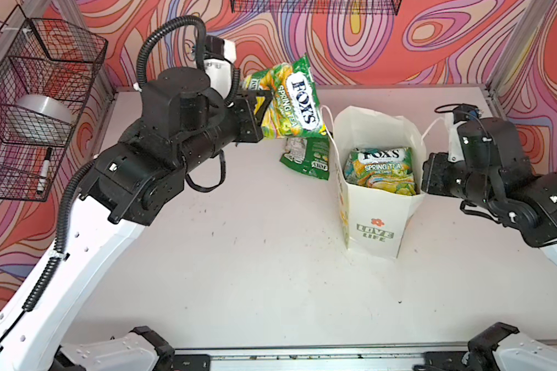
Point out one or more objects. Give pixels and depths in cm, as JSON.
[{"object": "white cylinder in basket", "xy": [37, 112], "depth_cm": 70.2}]
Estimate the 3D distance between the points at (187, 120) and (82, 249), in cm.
16.3
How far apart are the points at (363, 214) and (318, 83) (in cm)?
58.4
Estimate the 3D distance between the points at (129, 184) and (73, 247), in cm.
7.9
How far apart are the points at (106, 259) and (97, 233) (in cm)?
3.6
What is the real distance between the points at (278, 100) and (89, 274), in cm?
34.7
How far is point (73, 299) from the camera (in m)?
0.40
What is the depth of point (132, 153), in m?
0.44
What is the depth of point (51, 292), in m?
0.39
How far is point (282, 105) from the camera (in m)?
0.62
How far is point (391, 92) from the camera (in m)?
1.24
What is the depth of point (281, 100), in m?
0.62
